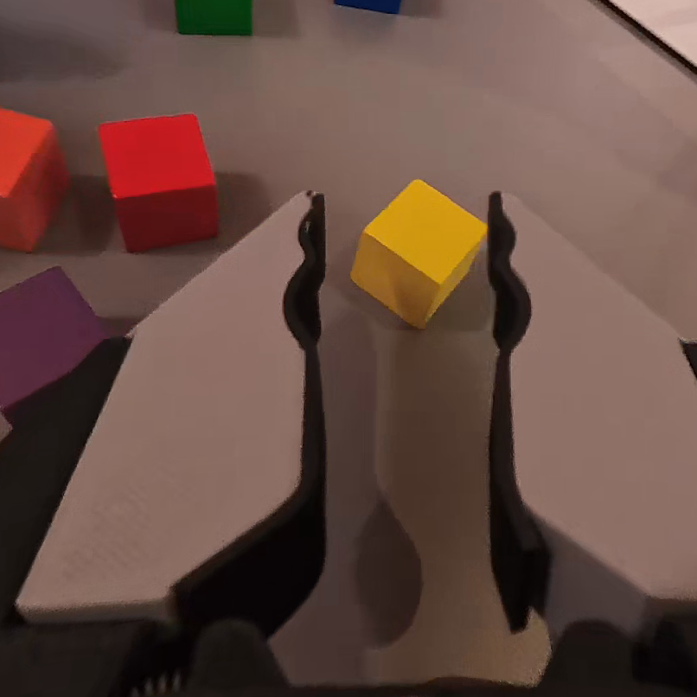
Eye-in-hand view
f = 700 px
<question>Give me the depth of point 244,280. I need it in cm. Format: JSON</question>
<answer>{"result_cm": 10.6}</answer>
<question>Which is farther from the spot the photo was taken from, point 651,175 or the yellow cube seen at 419,249? Format: JSON</question>
<answer>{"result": "point 651,175"}</answer>
<question>depth from camera for point 695,317
I need it in cm. Format: JSON</question>
<answer>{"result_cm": 21.1}</answer>
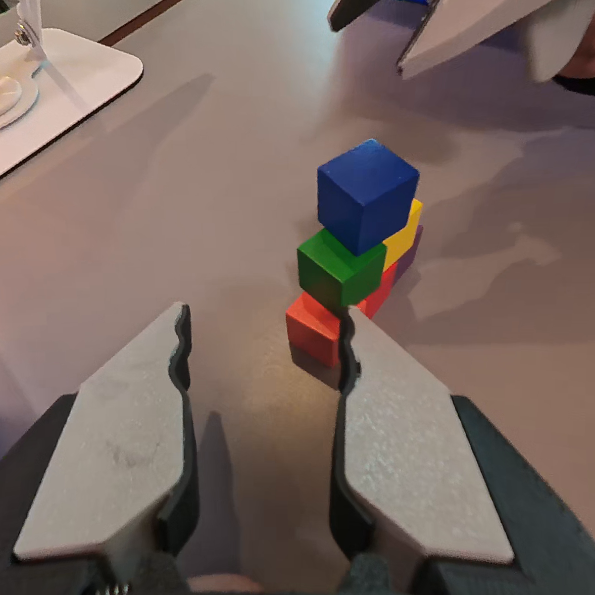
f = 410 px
<question>Give me the depth of the orange cube seen at 311,329. I need it in cm. Format: JSON</question>
<answer>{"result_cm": 17.1}</answer>
<question>Which is farther from the spot the photo was taken from, the blue cube seen at 364,195 or point 126,254? Format: JSON</question>
<answer>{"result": "point 126,254"}</answer>
<question>depth from camera for point 412,54
I need it in cm. Format: JSON</question>
<answer>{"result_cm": 14.0}</answer>
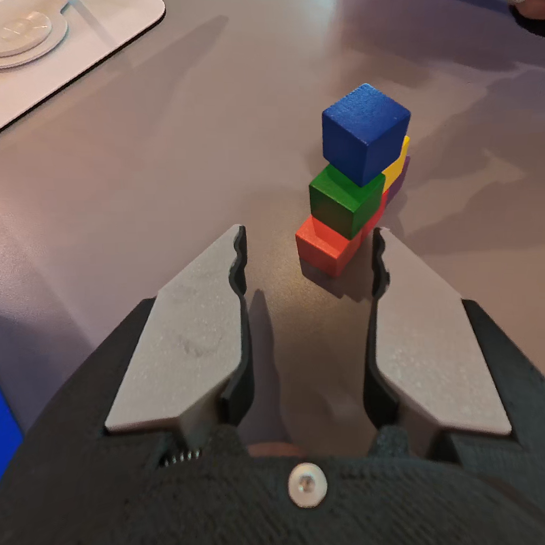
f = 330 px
<question>Give me the depth of the orange cube seen at 321,248. I need it in cm. Format: JSON</question>
<answer>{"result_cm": 15.6}</answer>
<question>Which is farther from the spot the photo was taken from, the blue cube seen at 363,134 or the grey table seen at 174,163? Format: JSON</question>
<answer>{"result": "grey table"}</answer>
<question>depth from camera for the green cube seen at 342,201
I need it in cm. Format: JSON</question>
<answer>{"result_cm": 13.4}</answer>
